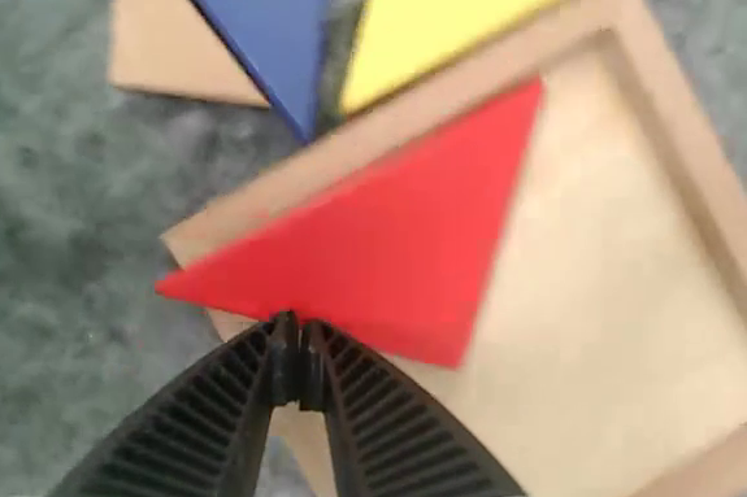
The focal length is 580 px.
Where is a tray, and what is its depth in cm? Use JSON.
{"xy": [643, 62], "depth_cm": 13.6}
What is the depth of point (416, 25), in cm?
13.2
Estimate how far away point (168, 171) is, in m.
0.13
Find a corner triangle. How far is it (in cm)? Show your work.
Pixel: (370, 252)
Edges: (344, 178), (447, 366)
Size in the image = sqrt((447 - 344)^2 + (366 - 178)^2) = 214 px
Physical size: about 4.9 cm
Distance = focal length * physical size / size in the image = 580 * 4.9 / 214 = 13.3 cm
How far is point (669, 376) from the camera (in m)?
0.15
